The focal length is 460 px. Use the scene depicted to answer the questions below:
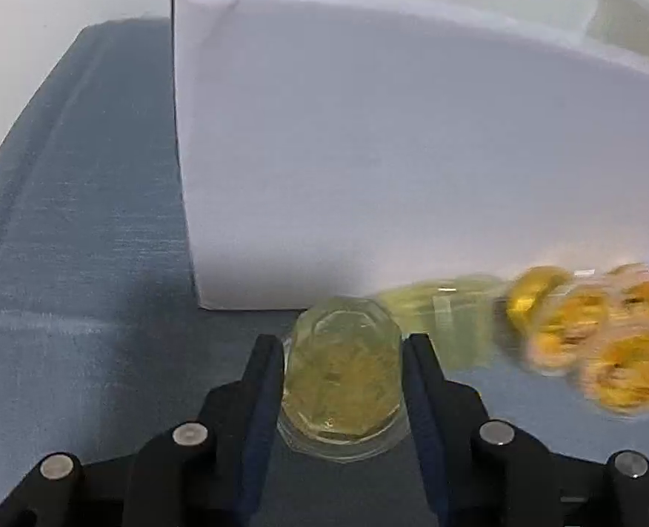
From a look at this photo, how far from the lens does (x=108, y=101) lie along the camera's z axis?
250 millimetres

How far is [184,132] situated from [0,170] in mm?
174

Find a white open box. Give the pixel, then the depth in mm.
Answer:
[427, 147], 117 mm

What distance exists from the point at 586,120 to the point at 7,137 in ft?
0.970

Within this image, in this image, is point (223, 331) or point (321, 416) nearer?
point (321, 416)

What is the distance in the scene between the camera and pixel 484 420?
8.6 centimetres

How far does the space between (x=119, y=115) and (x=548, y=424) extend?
27.2cm

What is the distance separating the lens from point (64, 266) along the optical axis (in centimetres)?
17.1

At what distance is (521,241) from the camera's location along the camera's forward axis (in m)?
0.157

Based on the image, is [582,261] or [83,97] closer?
[582,261]

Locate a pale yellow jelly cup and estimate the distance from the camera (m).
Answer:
(341, 377), 0.116 m

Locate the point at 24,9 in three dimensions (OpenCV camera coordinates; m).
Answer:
(-0.296, -0.238, 0.320)

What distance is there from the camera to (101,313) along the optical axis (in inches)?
6.36

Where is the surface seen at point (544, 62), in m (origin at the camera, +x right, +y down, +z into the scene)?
(0.055, -0.050, 0.096)

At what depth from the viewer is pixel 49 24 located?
1.114ft

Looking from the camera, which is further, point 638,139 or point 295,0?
point 638,139

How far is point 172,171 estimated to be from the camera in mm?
215

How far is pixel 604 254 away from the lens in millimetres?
175

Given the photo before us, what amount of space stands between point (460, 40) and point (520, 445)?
86 mm
